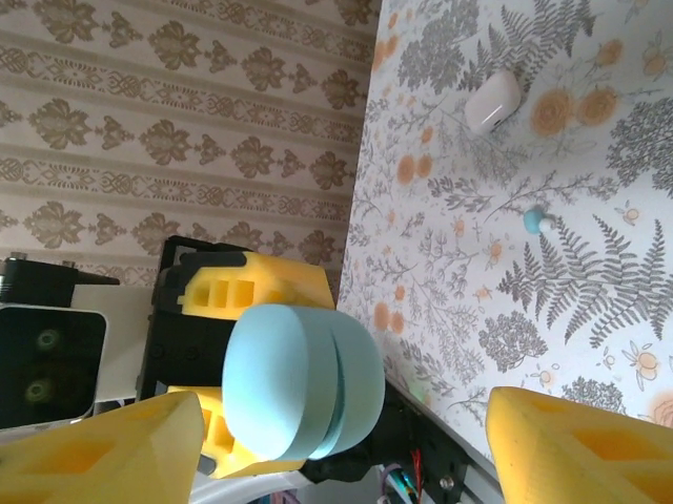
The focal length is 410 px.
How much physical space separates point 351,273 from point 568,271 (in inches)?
14.95

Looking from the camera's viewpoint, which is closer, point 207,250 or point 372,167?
point 207,250

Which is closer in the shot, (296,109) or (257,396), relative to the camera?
(257,396)

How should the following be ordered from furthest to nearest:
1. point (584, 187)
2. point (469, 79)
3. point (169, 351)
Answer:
point (469, 79), point (584, 187), point (169, 351)

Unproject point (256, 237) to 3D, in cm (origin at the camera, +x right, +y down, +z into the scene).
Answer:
(-14.4, -2.4, 70.8)

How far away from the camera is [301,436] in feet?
0.345

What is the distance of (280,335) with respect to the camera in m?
0.113

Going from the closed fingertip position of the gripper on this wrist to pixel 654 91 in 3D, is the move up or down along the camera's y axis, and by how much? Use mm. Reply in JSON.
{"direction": "up", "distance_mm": 145}

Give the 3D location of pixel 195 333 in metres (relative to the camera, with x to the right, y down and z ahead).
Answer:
(-0.066, 0.037, 0.187)

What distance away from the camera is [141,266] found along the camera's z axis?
0.641 metres

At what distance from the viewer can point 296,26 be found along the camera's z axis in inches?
26.30

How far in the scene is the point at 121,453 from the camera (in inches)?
2.55

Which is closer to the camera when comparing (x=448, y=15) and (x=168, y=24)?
(x=448, y=15)

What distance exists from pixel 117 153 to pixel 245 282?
558 mm

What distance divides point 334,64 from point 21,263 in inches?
25.77

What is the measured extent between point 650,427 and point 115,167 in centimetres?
67.4

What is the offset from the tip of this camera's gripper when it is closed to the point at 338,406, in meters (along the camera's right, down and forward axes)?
(-0.002, 0.006, 0.015)

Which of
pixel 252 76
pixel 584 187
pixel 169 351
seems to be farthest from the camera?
pixel 252 76

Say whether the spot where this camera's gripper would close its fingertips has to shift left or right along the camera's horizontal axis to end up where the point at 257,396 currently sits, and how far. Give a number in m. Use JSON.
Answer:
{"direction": "left", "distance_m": 0.024}

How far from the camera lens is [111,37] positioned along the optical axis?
569 millimetres

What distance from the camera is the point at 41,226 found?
577mm

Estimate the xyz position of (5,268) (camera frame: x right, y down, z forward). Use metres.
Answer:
(-0.123, 0.006, 0.149)

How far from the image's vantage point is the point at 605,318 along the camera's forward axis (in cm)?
29.7

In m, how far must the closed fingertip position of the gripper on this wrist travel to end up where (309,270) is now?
0.070

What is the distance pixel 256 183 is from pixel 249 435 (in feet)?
2.001

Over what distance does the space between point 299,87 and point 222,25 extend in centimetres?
14.7

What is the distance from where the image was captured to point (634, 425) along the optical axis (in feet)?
0.231
